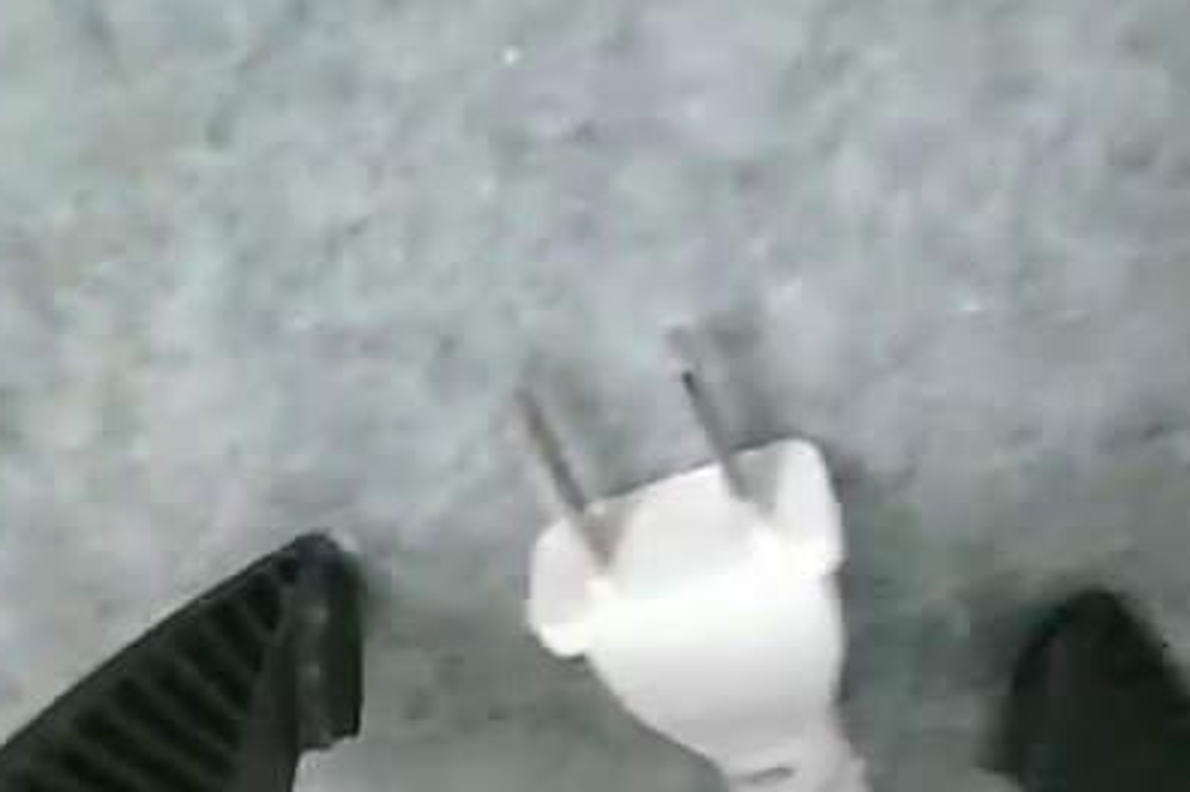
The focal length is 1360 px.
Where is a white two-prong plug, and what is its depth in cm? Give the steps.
Location: (697, 606)
Opposite edges: (539, 638), (838, 601)
Span in the image = sqrt((838 - 539)**2 + (638 - 601)**2) = 301 px
Physical span ~ 2.6 cm
Distance = focal length * physical span / span in the image = 1360 * 2.6 / 301 = 11.7 cm
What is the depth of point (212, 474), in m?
0.12
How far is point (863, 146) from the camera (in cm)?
10.9
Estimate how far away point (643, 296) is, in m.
0.12
